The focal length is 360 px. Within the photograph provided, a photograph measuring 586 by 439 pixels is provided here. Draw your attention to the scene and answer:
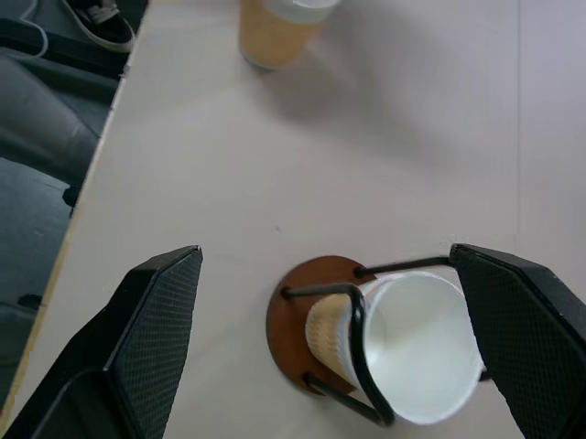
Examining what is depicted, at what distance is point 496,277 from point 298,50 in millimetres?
271

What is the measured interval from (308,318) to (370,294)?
3.31 inches

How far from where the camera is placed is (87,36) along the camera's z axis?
3.102 ft

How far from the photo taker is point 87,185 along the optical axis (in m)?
0.259

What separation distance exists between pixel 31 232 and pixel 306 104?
2.833 ft

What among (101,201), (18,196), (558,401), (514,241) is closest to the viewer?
(558,401)

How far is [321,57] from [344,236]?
6.73 inches

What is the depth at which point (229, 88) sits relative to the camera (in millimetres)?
305

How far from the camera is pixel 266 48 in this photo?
290 millimetres

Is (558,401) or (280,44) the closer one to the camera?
(558,401)

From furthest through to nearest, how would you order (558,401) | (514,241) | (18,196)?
(18,196) → (514,241) → (558,401)

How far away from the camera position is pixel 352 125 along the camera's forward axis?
333 millimetres

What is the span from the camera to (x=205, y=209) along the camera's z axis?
0.916 ft

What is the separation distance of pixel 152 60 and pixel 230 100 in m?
0.069

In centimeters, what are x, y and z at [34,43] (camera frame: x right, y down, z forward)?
(-63.5, -44.0, 89.2)

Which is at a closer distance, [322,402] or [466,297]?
[466,297]

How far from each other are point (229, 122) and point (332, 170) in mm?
97

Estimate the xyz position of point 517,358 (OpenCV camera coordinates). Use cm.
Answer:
(4.7, 2.8, 7.3)

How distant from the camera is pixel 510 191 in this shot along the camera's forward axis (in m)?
0.382

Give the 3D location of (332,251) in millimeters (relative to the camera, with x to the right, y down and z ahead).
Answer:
(37, 27, 302)

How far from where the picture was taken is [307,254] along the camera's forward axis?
0.295 metres

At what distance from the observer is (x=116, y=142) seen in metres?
0.270

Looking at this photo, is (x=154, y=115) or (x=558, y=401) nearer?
(x=558, y=401)
